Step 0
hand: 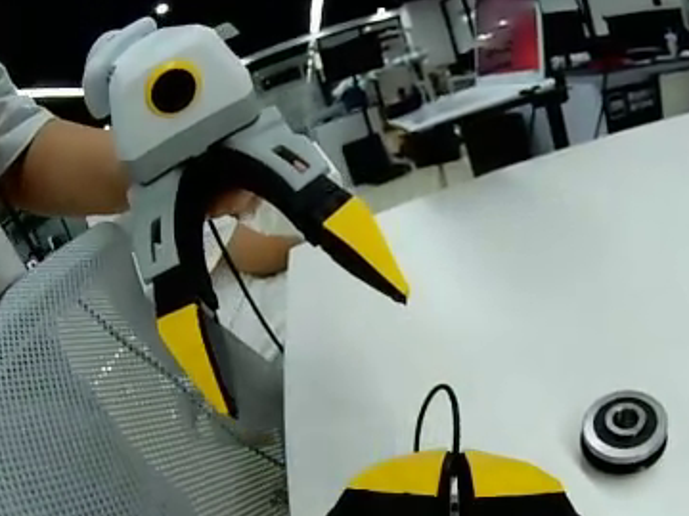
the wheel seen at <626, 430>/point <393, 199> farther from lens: point <393, 199>
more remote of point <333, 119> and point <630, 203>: point <333, 119>
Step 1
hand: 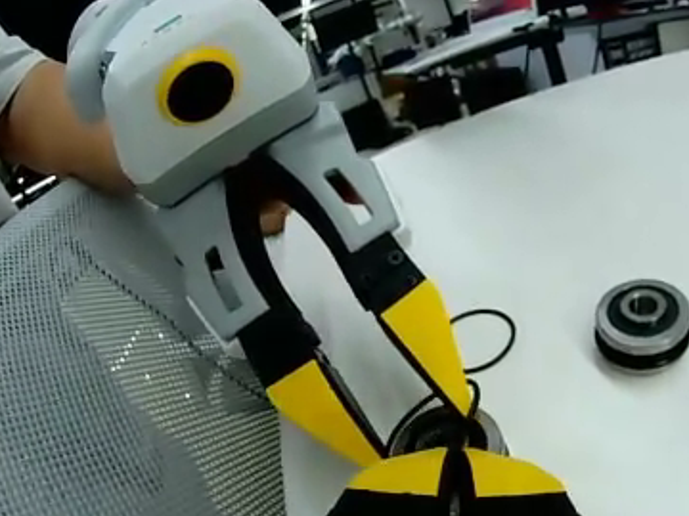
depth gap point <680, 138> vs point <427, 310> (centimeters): 12.1
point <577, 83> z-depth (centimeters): 51.6
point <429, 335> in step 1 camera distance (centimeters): 12.5
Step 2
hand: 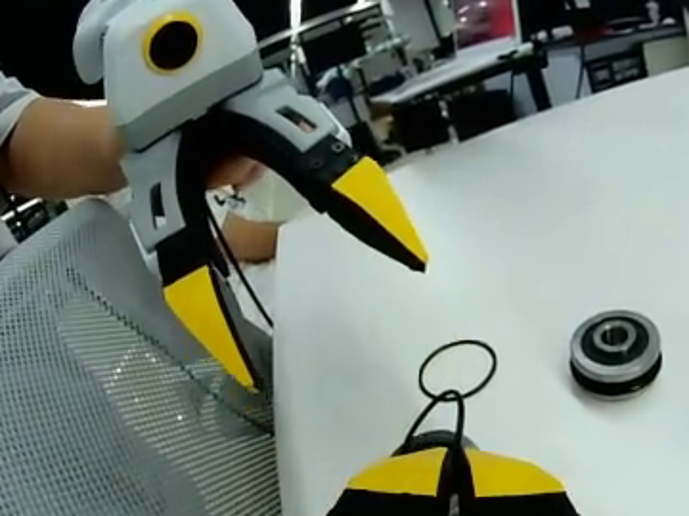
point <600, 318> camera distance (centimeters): 15.6
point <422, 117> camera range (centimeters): 317.1
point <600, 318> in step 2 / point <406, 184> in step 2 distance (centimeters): 37.1
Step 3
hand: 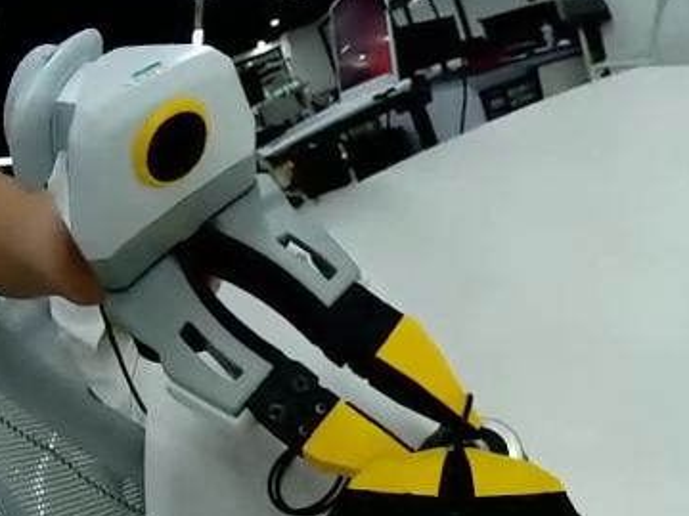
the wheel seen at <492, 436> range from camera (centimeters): 12.4
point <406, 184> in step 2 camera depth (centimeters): 50.4
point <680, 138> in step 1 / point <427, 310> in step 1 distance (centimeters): 31.0
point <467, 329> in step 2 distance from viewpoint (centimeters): 22.3
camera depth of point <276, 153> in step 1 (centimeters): 15.5
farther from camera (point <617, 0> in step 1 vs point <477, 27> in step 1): point <617, 0> in step 1
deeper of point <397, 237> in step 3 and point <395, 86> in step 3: point <395, 86> in step 3
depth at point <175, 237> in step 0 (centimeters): 18.0
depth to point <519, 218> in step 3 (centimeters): 29.9
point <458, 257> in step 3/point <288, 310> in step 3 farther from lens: point <458, 257> in step 3
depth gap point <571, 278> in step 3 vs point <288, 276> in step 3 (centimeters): 6.1
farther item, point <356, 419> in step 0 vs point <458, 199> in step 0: point <458, 199> in step 0
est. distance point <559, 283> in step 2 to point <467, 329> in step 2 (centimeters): 6.3
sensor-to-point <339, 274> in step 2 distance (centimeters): 36.4
